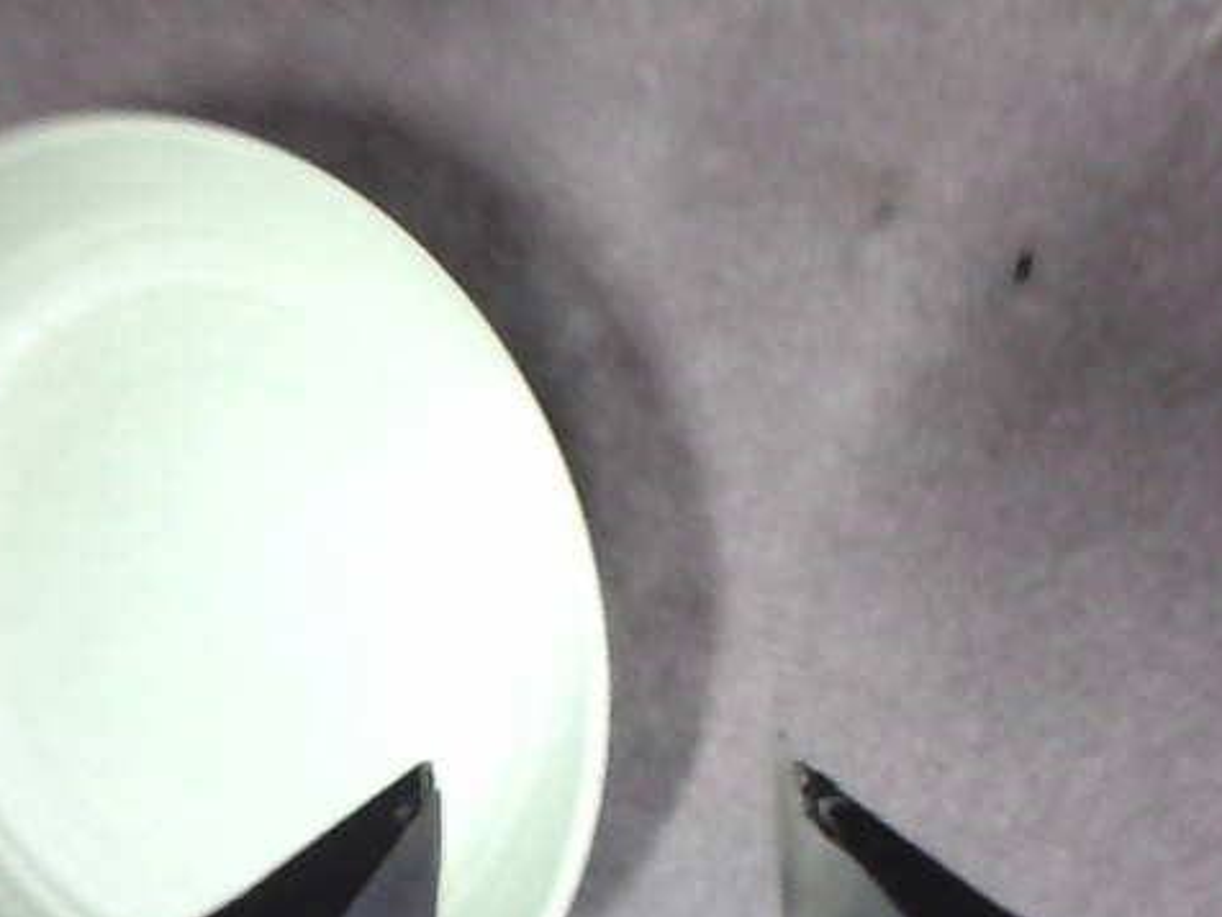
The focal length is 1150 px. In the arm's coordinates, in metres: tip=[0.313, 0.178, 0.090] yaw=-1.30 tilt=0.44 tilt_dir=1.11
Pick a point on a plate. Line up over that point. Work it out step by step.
Plate: pixel (157, 545)
Spot straight below the gripper: (754, 680)
Gap right in the picture: about -0.129 m
Gap up in the picture: about 0.020 m
Picture right, in the arm's axes = (cos(yaw), sin(yaw)) = (cos(-1.30), sin(-1.30)) = (0.267, -0.964)
Picture up, in the arm's axes = (-sin(yaw), cos(yaw)) = (0.964, 0.267)
Move = gap right * picture right + gap up * picture up = -0.129 * (0.267, -0.964) + 0.020 * (0.964, 0.267) = (-0.015, 0.130) m
Goal = tip + move = (0.313, 0.178) + (-0.015, 0.130) = (0.298, 0.308) m
Length of the move = sqrt((-0.015)^2 + 0.130^2) = 0.131 m
Already lined up (within 0.02 m)? 0.131 >= 0.02, so no
